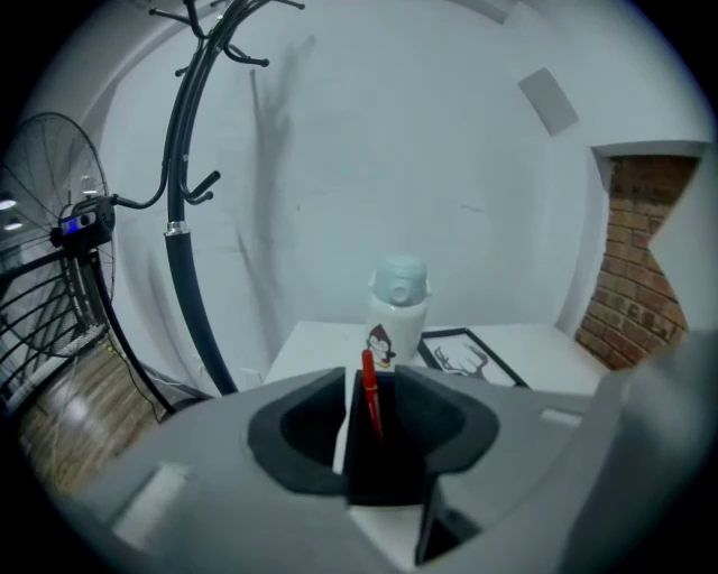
the depth at the surface at (342, 238)?
Options: 426 mm | 753 mm | 1332 mm | 2356 mm
=> 426 mm
The surface at (424, 247) and the surface at (407, 312): which one is nearer to the camera?
Options: the surface at (424, 247) | the surface at (407, 312)
=> the surface at (407, 312)
How distant is the red pen at pixel (369, 377) from the surface at (368, 178)?
Options: 644 mm | 423 mm
=> 423 mm
Along the viewing direction, how far away is the red pen at pixel (369, 377)?
Options: 115 mm | 68 mm
=> 115 mm
How far into the scene is the surface at (346, 132), counting from the camera?
Options: 341 mm | 158 mm | 73 mm
=> 341 mm
